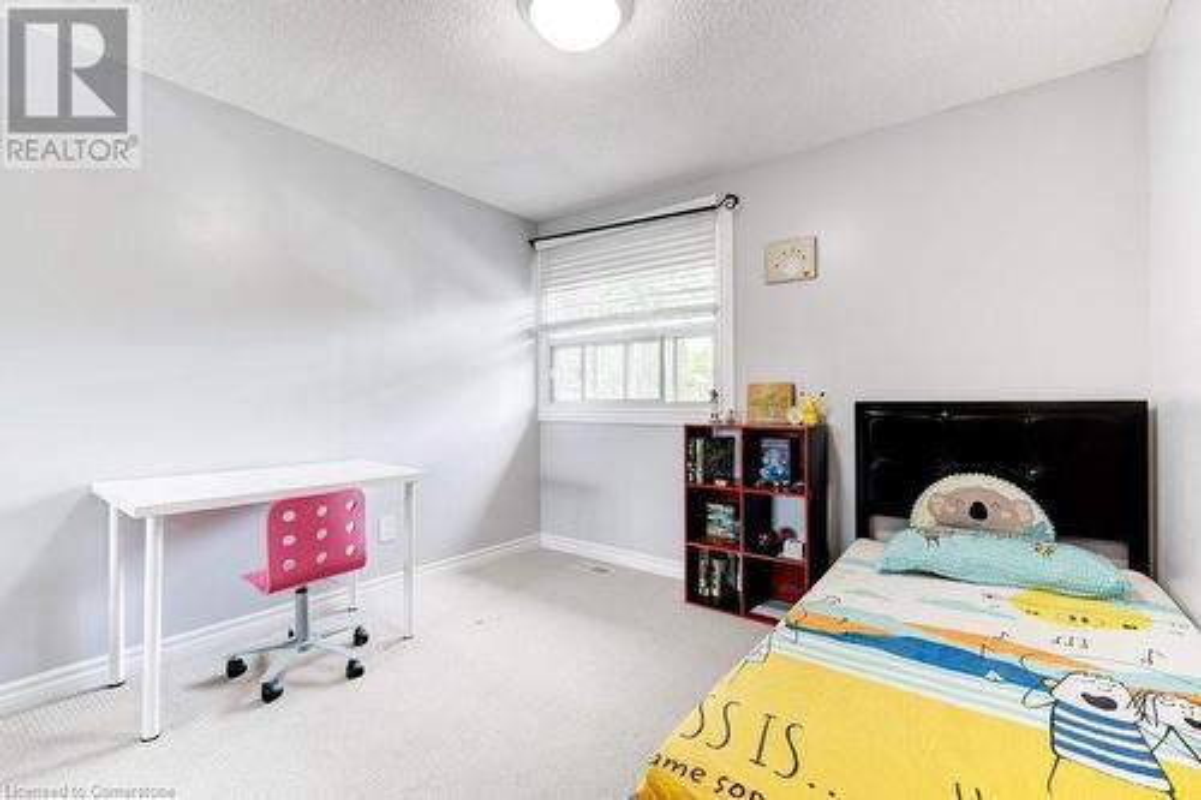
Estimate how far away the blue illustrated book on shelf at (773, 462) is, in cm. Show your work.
Opposite edges: (775, 438), (775, 486)
Physical size: about 25.4 cm
Apparent size = 486 - 438 = 48 px
Focal length: about 540 px
Depth = focal length * physical size / apparent size = 540 * 25.4 / 48 = 285.8 cm
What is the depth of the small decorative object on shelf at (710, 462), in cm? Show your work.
Opposite edges: (685, 459), (735, 459)
Physical size: about 27.7 cm
Apparent size = 735 - 685 = 50 px
Depth = focal length * physical size / apparent size = 540 * 27.7 / 50 = 299.2 cm
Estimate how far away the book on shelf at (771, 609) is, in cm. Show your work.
Opposite edges: (750, 610), (792, 604)
Physical size: about 22.0 cm
Apparent size = sqrt((792 - 750)^2 + (610 - 604)^2) = 42 px
Depth = focal length * physical size / apparent size = 540 * 22.0 / 42 = 282.9 cm
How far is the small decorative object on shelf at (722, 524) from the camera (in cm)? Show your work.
Opposite edges: (722, 502), (722, 542)
Physical size: about 21.8 cm
Apparent size = 542 - 502 = 40 px
Depth = focal length * physical size / apparent size = 540 * 21.8 / 40 = 294.3 cm
